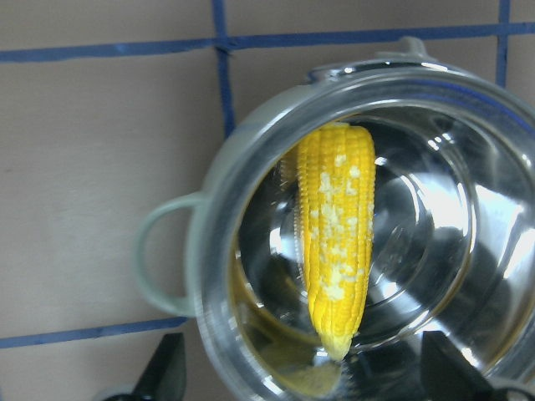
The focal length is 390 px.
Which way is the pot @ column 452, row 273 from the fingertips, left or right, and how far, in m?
Close to 0.150 m right.

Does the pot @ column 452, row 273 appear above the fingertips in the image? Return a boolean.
True.

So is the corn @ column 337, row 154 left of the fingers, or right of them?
That's right.

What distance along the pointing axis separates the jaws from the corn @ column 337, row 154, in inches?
Still 4.5 in.

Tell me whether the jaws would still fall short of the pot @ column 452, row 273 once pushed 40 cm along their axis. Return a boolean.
False

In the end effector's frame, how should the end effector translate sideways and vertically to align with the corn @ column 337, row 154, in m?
Move 0.034 m right and 0.079 m up.

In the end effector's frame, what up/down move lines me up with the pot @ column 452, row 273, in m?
Move the gripper 0.025 m down.

